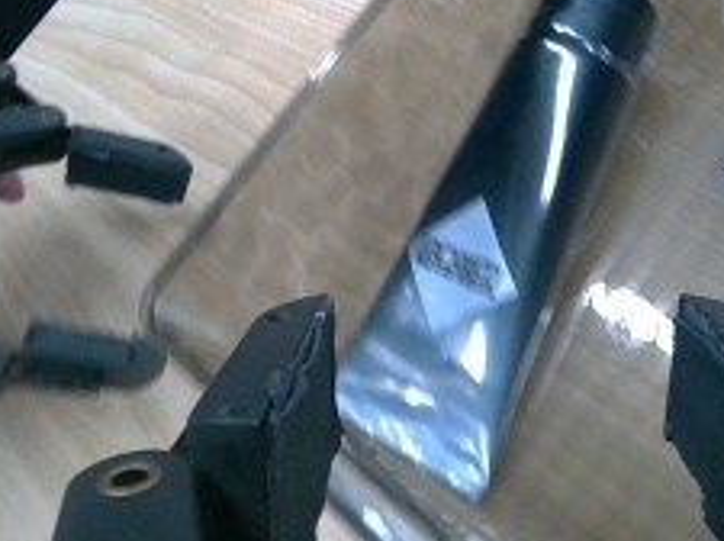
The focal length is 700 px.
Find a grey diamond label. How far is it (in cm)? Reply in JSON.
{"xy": [461, 268], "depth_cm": 19.6}
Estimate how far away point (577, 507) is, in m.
0.186
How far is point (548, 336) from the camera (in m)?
0.205
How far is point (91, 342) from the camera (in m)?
0.199
